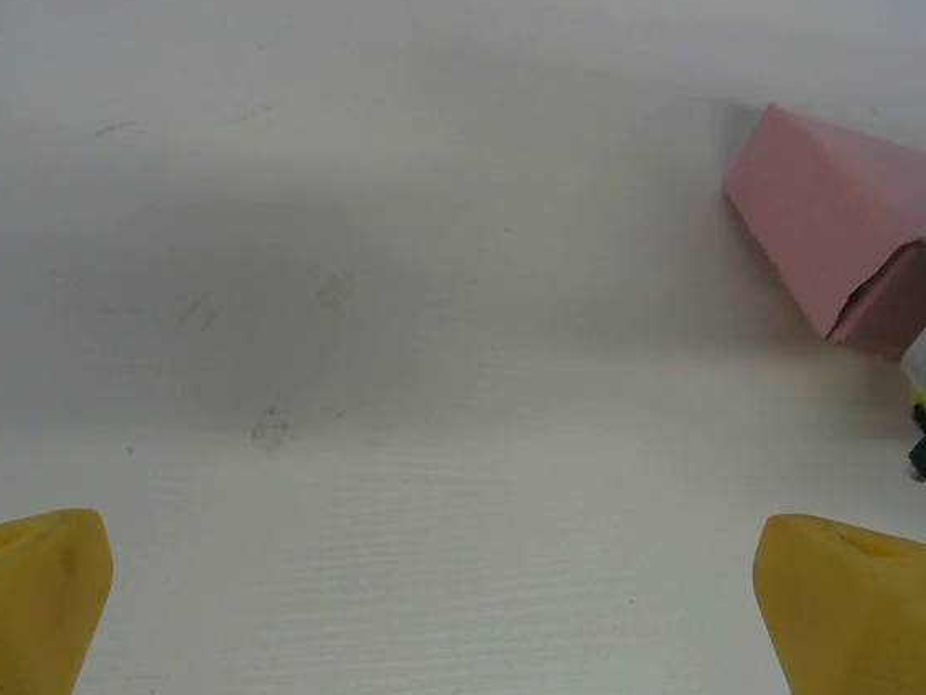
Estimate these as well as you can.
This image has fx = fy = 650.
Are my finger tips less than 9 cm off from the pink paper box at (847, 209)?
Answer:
no
